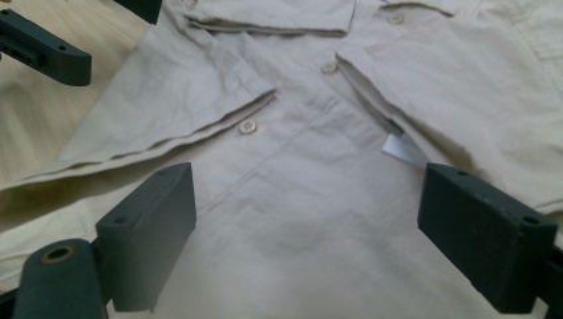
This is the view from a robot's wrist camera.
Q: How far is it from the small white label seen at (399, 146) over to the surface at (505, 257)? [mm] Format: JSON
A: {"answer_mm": 97}
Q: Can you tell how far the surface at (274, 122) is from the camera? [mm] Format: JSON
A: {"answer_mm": 172}
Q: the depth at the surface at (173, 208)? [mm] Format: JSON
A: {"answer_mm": 78}
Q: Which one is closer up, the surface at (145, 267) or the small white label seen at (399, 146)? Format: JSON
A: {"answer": "surface at (145, 267)"}
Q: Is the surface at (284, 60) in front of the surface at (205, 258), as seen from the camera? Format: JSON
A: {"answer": false}
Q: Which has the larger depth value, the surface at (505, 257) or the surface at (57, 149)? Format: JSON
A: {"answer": "surface at (57, 149)"}
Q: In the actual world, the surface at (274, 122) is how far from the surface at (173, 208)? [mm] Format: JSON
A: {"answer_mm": 103}
